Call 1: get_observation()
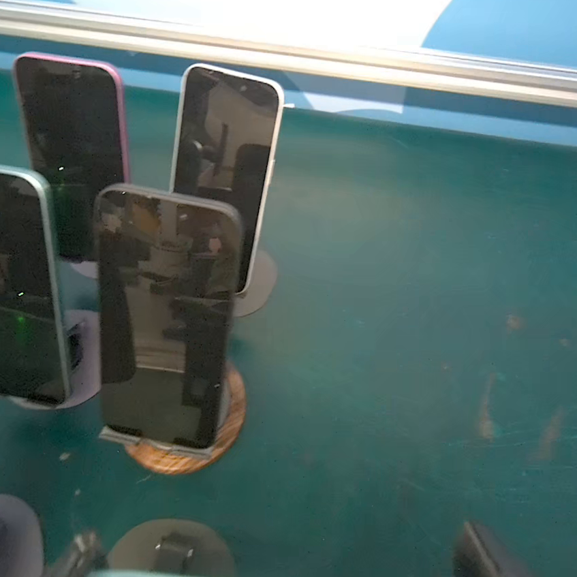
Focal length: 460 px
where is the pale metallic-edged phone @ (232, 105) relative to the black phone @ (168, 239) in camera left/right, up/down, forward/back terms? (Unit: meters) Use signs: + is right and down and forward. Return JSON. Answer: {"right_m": 0.023, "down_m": -0.093, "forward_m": 0.089}
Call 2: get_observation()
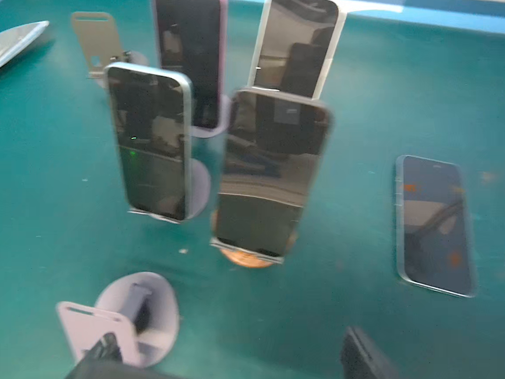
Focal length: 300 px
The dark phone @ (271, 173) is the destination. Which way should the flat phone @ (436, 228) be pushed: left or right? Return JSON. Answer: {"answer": "left"}
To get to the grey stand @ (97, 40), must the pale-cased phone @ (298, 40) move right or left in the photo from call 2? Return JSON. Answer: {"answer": "left"}
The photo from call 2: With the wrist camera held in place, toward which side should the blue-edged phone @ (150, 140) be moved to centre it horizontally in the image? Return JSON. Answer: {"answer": "right"}
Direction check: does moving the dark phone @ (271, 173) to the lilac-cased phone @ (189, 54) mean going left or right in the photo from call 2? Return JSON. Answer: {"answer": "left"}
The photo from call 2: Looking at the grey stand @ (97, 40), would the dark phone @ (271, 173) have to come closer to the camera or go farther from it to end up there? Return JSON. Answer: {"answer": "farther"}
